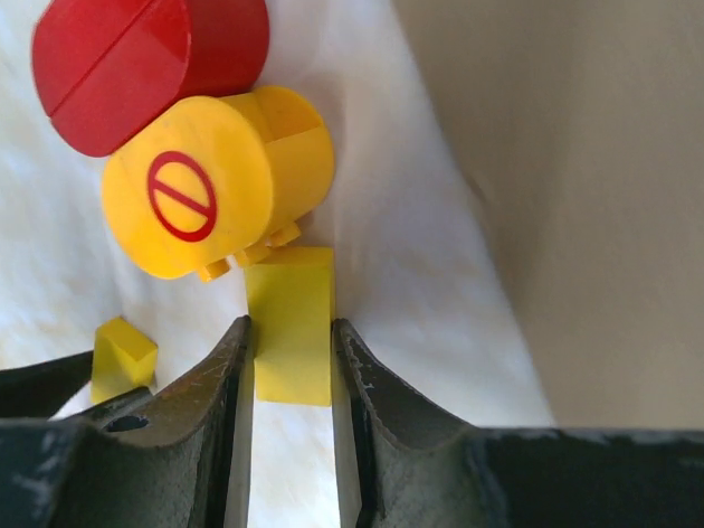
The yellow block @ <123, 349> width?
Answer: around 27 mm
